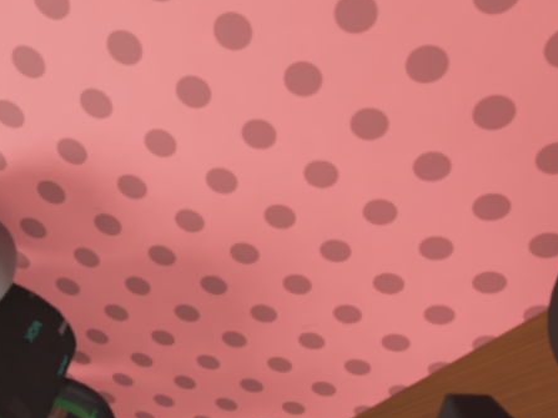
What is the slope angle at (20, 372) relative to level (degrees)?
87°
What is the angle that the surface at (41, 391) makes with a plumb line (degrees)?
3°
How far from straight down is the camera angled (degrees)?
41°
